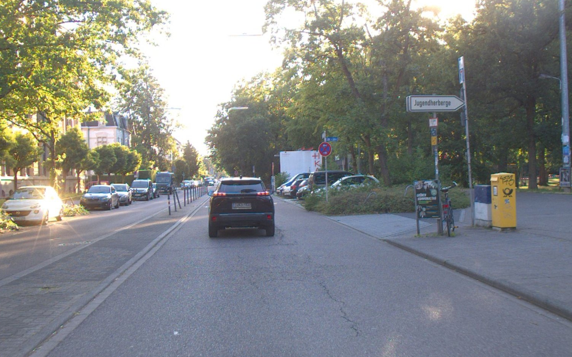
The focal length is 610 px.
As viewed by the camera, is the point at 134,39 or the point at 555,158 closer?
the point at 134,39

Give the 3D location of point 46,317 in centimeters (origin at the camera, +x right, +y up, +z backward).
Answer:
(-265, -146, -677)

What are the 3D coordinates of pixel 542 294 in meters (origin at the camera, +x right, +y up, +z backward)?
(3.11, -1.35, -7.43)

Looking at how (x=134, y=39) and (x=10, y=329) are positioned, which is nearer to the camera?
(x=10, y=329)

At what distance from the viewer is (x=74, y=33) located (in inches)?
728

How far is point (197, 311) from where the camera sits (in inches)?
281

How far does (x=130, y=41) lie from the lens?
2432 centimetres

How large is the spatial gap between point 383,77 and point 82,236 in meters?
17.5

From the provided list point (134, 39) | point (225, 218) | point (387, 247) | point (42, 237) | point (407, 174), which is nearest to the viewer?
point (387, 247)

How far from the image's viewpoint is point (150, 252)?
13148 mm

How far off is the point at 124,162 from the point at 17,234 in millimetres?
56357

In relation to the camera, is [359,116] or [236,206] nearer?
[236,206]

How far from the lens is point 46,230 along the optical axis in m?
21.0

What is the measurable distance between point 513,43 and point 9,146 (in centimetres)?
2972

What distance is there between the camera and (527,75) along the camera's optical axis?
31.8m

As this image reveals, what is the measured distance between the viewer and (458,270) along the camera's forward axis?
9997 mm

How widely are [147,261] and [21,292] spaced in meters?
3.45

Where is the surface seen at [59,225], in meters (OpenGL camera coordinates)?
(-8.58, -1.71, -23.20)

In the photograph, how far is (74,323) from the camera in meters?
6.56

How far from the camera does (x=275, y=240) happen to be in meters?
15.4

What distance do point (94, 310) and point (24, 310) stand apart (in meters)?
0.84

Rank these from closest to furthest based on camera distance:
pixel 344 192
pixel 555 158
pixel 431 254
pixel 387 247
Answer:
pixel 431 254
pixel 387 247
pixel 344 192
pixel 555 158

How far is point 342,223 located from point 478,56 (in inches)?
664
